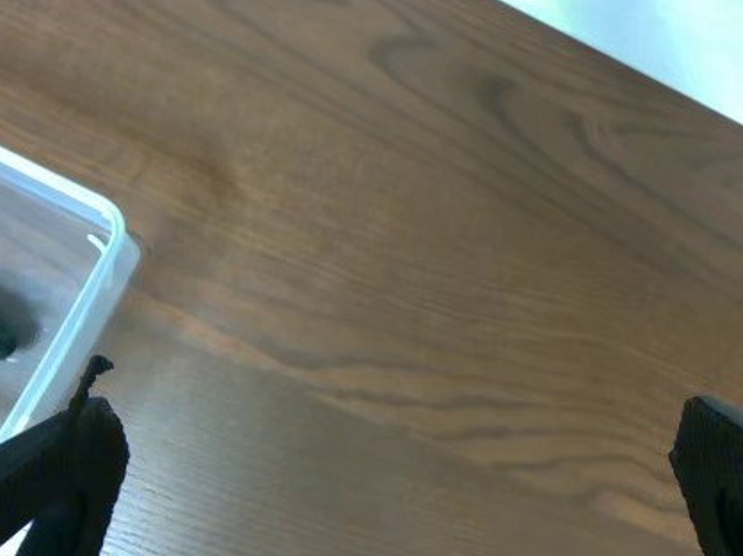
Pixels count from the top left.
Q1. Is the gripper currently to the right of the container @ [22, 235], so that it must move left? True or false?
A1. True.

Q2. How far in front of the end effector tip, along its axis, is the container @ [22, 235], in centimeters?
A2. The container @ [22, 235] is 27.5 cm ahead.

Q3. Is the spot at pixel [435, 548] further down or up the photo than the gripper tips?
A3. The spot at pixel [435, 548] is further down in the photo.

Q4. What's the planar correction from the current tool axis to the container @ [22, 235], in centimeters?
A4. You'd move 25.2 cm to the left and 8.9 cm down.

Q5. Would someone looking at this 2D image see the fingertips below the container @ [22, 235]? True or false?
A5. True.

